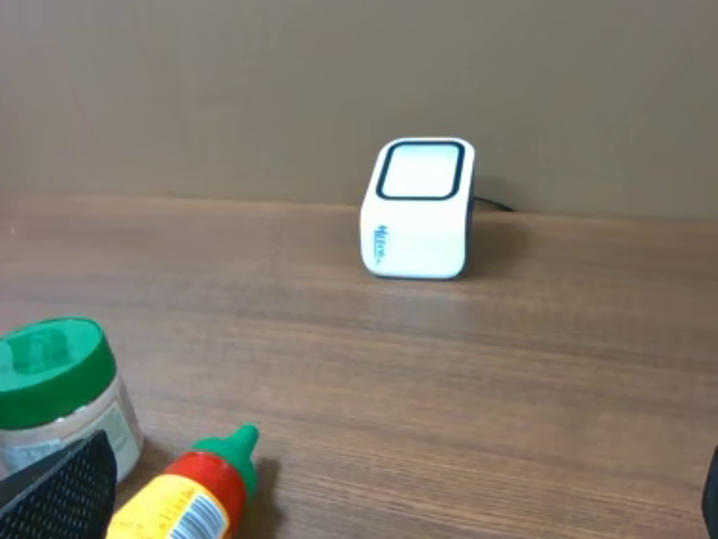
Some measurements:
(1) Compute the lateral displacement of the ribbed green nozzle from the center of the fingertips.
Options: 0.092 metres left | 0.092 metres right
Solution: 0.092 metres left
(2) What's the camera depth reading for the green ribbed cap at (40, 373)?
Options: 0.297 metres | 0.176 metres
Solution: 0.297 metres
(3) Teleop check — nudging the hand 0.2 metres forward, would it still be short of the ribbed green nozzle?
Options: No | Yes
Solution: No
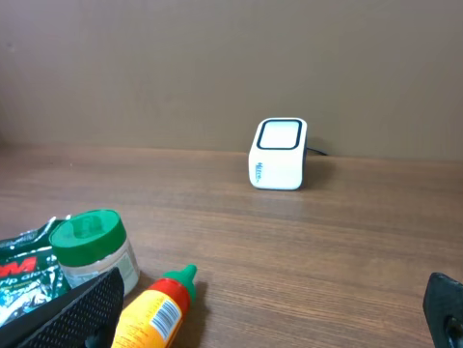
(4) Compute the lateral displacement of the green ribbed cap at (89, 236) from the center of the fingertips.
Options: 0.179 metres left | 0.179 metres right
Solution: 0.179 metres left
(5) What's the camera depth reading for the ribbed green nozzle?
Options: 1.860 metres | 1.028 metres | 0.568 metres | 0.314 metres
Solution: 0.314 metres
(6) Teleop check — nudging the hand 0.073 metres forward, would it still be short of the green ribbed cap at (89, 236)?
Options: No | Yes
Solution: Yes
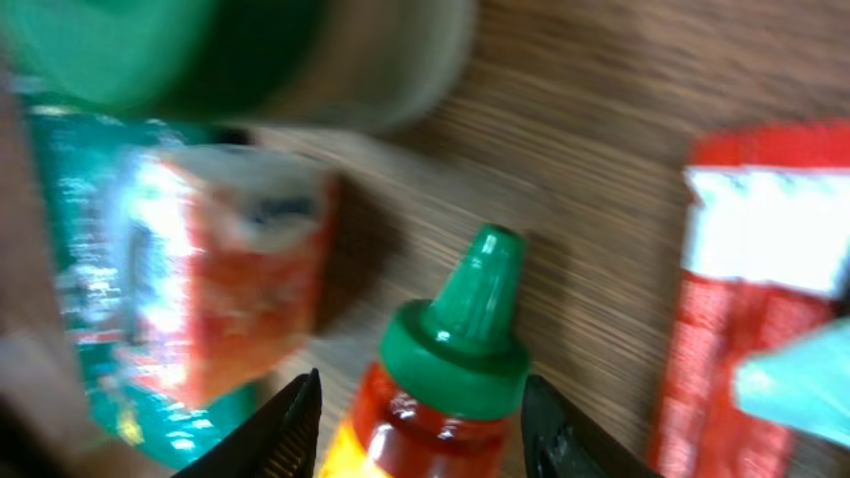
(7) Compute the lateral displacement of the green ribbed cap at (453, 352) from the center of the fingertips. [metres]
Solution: 0.008 metres right.
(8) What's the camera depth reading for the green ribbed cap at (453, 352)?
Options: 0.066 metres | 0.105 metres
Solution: 0.105 metres
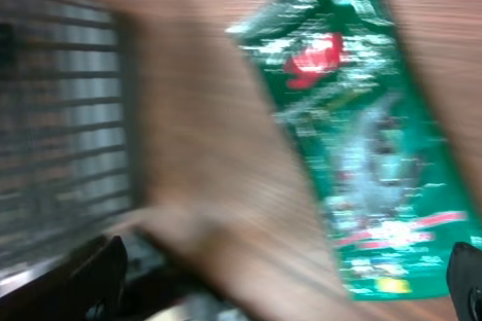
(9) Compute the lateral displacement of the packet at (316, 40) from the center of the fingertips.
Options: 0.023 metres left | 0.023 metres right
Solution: 0.023 metres right
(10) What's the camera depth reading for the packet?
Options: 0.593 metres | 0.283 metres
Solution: 0.283 metres
